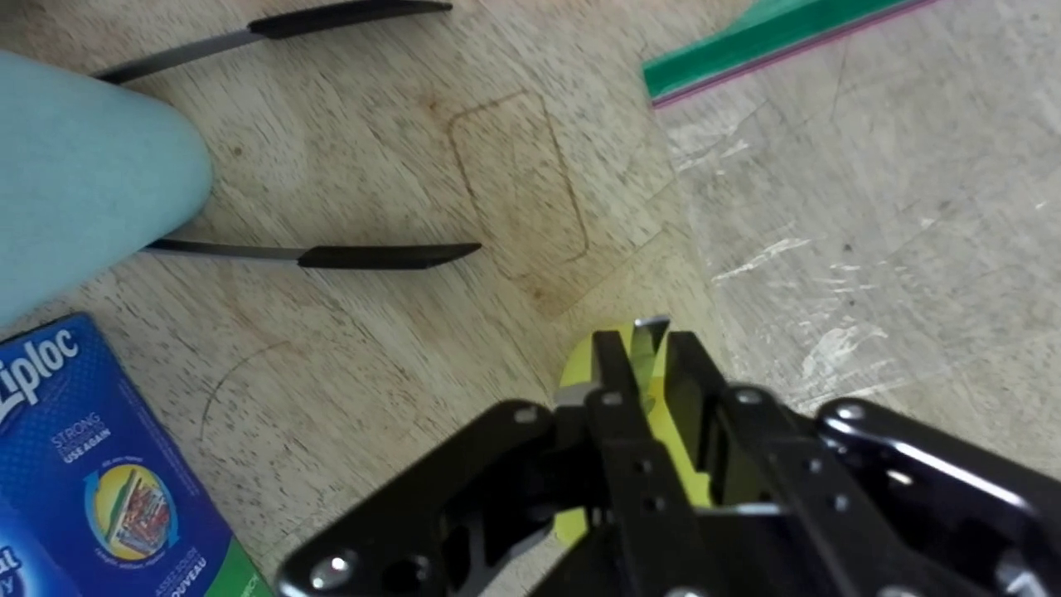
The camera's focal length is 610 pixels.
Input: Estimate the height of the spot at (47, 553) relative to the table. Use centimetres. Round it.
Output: 8 cm.
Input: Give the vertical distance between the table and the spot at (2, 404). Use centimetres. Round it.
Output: 6 cm.
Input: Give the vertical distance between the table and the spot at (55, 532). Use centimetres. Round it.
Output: 7 cm.
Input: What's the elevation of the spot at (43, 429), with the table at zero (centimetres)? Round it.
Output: 5 cm.
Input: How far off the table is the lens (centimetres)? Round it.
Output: 25 cm.
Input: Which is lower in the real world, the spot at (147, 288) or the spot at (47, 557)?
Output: The spot at (147, 288).
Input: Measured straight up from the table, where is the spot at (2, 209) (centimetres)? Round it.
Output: 12 cm.
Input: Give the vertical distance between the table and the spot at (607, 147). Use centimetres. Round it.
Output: 0 cm.
